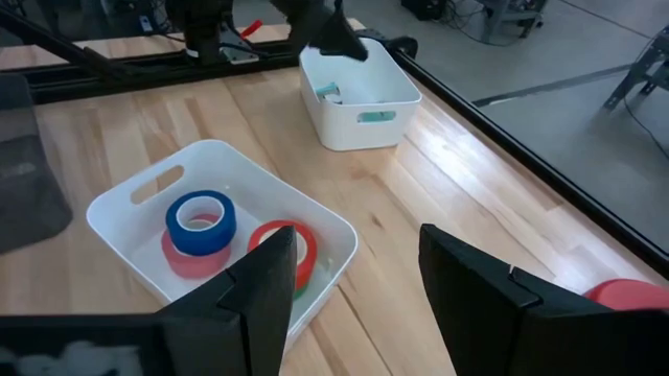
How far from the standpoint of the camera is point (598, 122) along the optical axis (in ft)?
7.896

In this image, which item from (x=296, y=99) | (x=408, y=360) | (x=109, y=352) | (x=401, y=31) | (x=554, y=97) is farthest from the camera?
(x=401, y=31)

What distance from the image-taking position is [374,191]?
43.9cm

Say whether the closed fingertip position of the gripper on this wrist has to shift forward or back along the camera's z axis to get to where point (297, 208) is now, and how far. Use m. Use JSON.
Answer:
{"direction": "forward", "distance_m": 0.214}

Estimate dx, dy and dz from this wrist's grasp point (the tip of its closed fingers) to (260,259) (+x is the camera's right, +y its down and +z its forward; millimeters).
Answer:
(-27, -2, -29)

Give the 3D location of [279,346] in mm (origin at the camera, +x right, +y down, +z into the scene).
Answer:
(-13, 39, 83)

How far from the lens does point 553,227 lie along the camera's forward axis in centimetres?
43.6

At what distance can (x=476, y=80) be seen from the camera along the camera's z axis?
8.508ft

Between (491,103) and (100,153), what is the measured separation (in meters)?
2.477

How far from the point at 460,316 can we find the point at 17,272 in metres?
0.394

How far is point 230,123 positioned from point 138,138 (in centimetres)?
12.2

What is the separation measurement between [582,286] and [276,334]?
42.4 centimetres

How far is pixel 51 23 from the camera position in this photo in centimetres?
223.1

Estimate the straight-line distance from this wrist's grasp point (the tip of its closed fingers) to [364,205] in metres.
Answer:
0.313

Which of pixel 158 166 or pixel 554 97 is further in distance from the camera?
pixel 554 97

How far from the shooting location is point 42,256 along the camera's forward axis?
1.051ft

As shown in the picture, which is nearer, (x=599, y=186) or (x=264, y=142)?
(x=264, y=142)

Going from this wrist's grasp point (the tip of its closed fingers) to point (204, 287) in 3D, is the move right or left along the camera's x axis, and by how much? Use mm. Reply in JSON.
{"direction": "left", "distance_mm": 36}

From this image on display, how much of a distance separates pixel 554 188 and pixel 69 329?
0.571 meters

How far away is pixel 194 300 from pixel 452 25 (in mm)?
3852

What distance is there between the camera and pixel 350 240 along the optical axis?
11.39 inches

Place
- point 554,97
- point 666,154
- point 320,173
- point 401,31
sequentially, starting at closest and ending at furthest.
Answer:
point 320,173 → point 666,154 → point 554,97 → point 401,31

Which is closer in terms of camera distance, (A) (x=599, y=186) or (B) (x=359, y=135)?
(B) (x=359, y=135)

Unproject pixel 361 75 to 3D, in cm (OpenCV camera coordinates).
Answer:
(4.9, -19.4, 59.0)

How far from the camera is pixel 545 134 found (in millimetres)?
2208

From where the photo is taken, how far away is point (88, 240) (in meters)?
0.338

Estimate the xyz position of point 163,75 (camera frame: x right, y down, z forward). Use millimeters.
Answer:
(-265, -175, 530)
